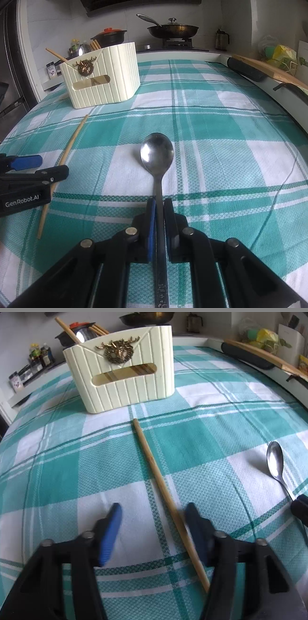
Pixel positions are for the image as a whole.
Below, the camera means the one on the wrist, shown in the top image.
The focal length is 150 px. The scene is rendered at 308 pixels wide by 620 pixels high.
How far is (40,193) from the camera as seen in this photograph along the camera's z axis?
0.311 feet

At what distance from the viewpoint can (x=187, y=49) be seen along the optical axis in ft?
2.078

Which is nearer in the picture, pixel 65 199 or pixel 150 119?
pixel 65 199

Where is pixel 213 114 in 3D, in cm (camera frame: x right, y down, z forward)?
(9.9, -6.9, 22.5)

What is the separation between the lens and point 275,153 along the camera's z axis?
0.150 metres

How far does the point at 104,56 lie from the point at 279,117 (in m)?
0.371

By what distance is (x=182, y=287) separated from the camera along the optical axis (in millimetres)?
71

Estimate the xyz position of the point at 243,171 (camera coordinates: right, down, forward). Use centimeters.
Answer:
(9.9, 1.9, 13.7)

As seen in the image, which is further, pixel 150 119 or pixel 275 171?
pixel 150 119

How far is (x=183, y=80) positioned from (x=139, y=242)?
0.399 m

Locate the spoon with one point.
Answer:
(157,154)

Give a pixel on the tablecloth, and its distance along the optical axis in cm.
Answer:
[208,118], 21.5 cm

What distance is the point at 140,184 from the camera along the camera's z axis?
0.144 meters

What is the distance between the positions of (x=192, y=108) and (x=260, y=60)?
0.758 m

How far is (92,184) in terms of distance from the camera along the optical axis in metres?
0.149

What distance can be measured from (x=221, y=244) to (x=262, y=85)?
42.0cm

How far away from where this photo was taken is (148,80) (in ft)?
1.266

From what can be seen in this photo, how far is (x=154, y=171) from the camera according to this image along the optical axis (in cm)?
14.9

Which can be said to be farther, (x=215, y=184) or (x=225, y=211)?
(x=215, y=184)
